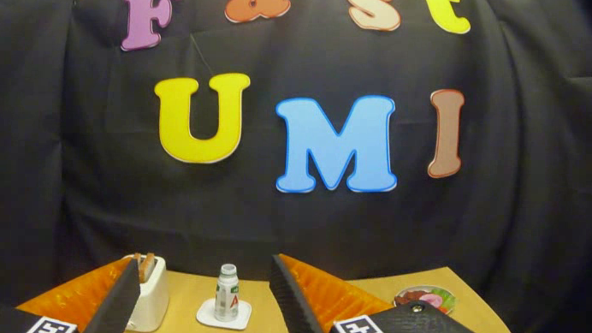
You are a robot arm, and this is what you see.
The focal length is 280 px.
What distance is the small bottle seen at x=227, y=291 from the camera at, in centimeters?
57.5 cm.

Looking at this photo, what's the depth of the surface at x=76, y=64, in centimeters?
70.4 cm.

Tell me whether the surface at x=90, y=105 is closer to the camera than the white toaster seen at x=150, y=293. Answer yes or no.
No.

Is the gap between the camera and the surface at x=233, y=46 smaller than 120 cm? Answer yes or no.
Yes.

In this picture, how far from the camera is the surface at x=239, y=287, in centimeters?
74.7 cm.

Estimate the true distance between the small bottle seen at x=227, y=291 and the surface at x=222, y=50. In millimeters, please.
761 mm.

